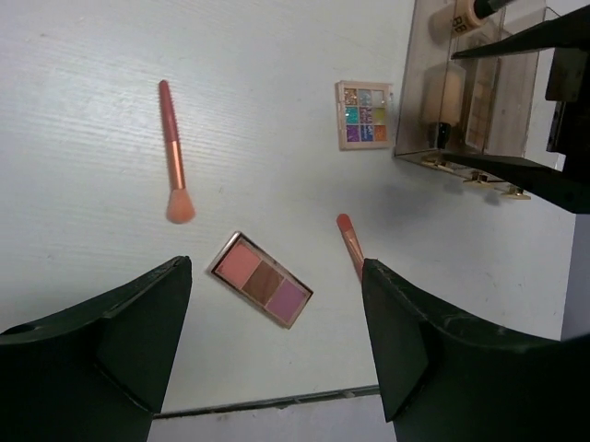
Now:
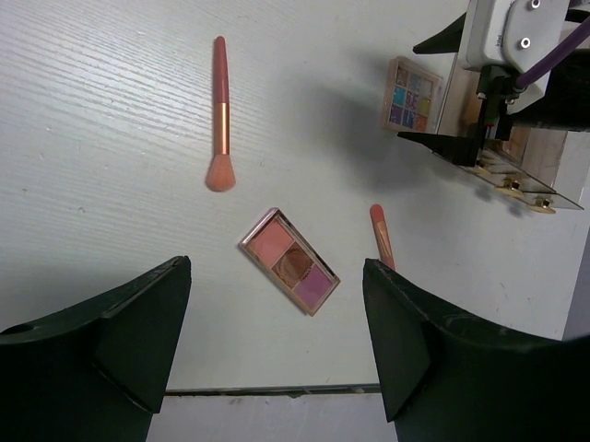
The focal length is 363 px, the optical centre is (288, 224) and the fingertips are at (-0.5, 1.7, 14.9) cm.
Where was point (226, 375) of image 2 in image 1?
[210, 393]
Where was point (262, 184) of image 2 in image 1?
[223, 211]
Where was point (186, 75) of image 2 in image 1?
[135, 120]
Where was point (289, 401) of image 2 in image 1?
[276, 412]
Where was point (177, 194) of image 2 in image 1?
[140, 231]
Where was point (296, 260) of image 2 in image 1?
[266, 278]
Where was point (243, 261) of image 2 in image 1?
[214, 285]
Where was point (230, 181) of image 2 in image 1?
[190, 212]
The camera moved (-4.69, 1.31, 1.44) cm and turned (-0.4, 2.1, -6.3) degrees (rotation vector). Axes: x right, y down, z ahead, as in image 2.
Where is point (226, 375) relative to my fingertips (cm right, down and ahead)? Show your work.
In image 1: (210, 393)
Lens distortion: small
With the camera's turn undone = (210, 393) rotated by (0.4, -2.1, 6.3) degrees = (178, 381)
Shift in x = 178 - 226 = -48 px
Pixels from centre = 178 - 288 = -110 px
Depth = (focal length · move right - pixels from centre · move ahead) / shift = (363 · (-4.69) - (-110) · 1.44) / (-48) = (-1702.47 - (-158.4)) / (-48) = -1544.07 / (-48) = 32.2 cm
Right of the camera = (x - centre x) · depth / focal length = (226 - 288) · 32.2 / 363 = -5.5 cm
Down from the camera = (y - centre y) · depth / focal length = (375 - 224) · 32.2 / 363 = 13.4 cm
Offset = (right, down, depth) - fingertips = (-5.5, 13.4, 32.2) - (-0.5, 1.7, 14.9) = (-5.0, 11.7, 17.3) cm
Between the fingers? no
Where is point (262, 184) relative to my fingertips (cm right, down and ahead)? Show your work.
In image 1: (223, 211)
Lens distortion: small
With the camera's turn undone = (223, 211) rotated by (0.4, -2.1, 6.3) degrees = (211, 201)
Shift in x = 211 - 262 = -51 px
Pixels from centre = 211 - 288 = -77 px
Depth = (focal length · move right - pixels from centre · move ahead) / shift = (363 · (-4.69) - (-77) · 1.44) / (-51) = (-1702.47 - (-110.88)) / (-51) = -1591.59 / (-51) = 31.2 cm
Right of the camera = (x - centre x) · depth / focal length = (262 - 288) · 31.2 / 363 = -2.2 cm
Down from the camera = (y - centre y) · depth / focal length = (184 - 224) · 31.2 / 363 = -3.4 cm
Offset = (right, down, depth) - fingertips = (-2.2, -3.4, 31.2) - (-0.5, 1.7, 14.9) = (-1.7, -5.1, 16.3) cm
Between the fingers? no
